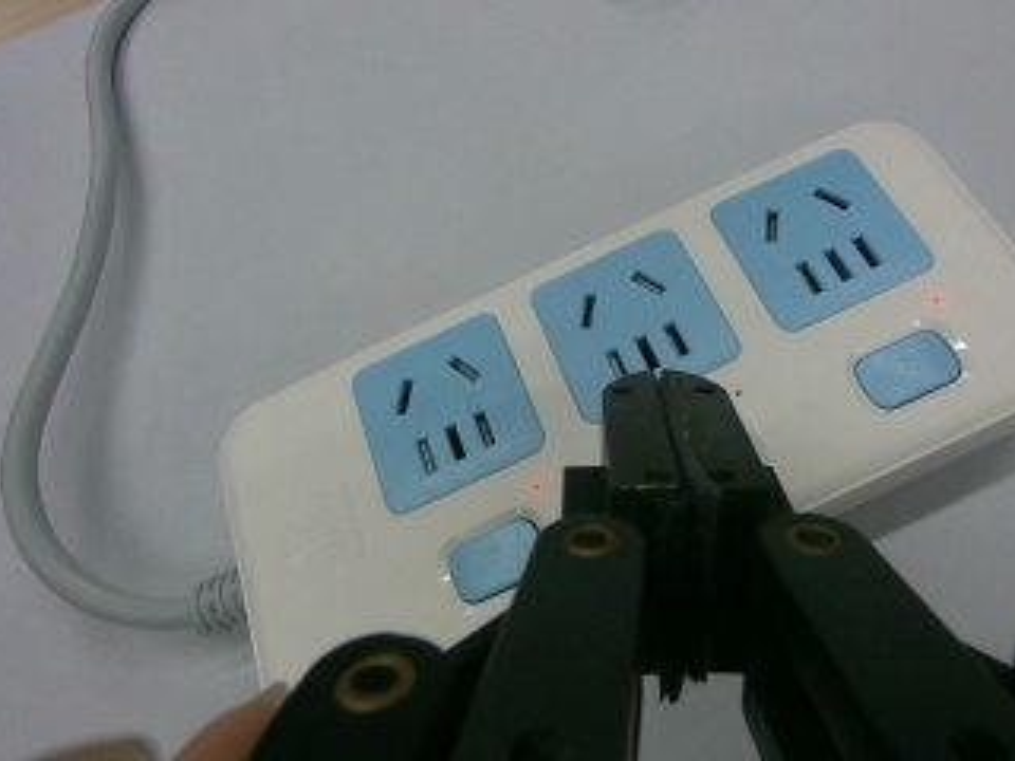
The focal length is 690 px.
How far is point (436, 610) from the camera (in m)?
0.126
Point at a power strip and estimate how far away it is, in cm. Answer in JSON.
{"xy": [829, 286], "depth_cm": 13.7}
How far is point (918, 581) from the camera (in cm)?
14.1
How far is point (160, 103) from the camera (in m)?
0.237
